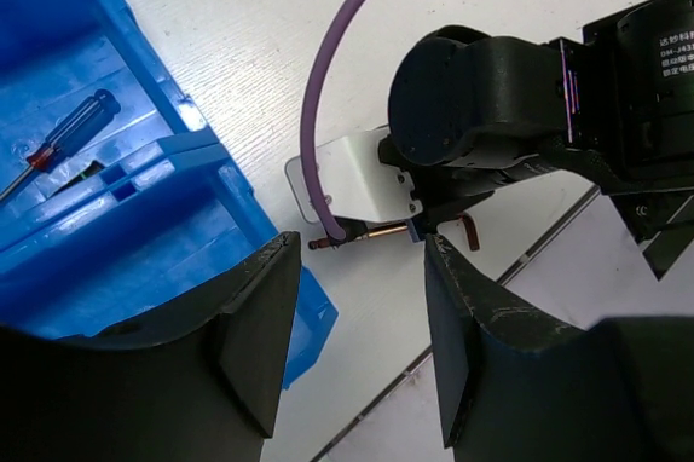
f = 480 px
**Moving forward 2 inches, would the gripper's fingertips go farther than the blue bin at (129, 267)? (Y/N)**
N

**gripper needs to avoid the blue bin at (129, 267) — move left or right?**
right

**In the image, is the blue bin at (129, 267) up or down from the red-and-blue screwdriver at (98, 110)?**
down

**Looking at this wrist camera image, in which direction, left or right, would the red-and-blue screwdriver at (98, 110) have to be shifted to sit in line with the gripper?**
right

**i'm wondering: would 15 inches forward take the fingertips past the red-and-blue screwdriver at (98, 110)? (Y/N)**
Y

